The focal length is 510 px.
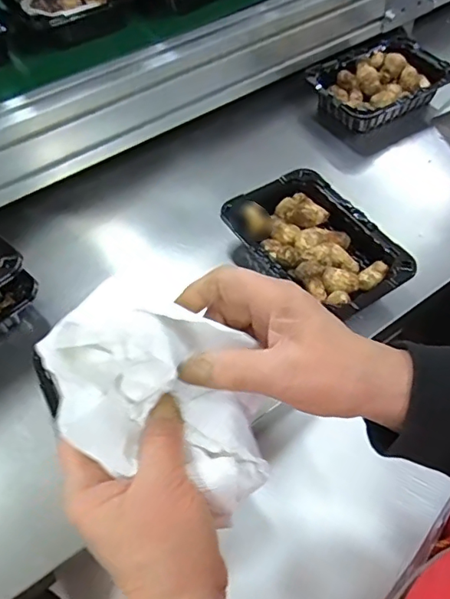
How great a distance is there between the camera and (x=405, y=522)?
39.3cm

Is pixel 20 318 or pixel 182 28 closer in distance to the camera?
pixel 20 318

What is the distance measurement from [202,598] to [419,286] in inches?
15.55

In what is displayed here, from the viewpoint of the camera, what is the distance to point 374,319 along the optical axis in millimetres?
507

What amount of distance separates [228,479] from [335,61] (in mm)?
615

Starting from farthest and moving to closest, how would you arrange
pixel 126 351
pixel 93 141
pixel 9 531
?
pixel 93 141, pixel 9 531, pixel 126 351

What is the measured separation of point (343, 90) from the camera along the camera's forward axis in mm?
688

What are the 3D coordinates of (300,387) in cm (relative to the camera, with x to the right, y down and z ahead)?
(4.2, 4.9, 27.1)

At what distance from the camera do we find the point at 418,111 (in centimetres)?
69.1

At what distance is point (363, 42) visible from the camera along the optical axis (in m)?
0.73

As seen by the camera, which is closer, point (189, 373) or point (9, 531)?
point (189, 373)

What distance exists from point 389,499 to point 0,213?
491mm

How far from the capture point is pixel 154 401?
294 millimetres

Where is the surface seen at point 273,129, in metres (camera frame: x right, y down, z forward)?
(0.065, -0.217, 0.661)

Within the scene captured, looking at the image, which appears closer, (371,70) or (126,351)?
(126,351)

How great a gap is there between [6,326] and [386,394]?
1.252 feet

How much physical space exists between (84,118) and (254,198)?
203mm

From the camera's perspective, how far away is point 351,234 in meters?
0.54

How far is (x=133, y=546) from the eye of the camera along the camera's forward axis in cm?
24.6

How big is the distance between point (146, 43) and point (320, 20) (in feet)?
0.81

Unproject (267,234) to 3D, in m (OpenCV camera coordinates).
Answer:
(0.048, -0.068, 0.547)

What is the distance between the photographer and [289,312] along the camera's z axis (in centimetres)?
28.4

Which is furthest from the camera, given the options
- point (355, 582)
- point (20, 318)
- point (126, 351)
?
point (20, 318)
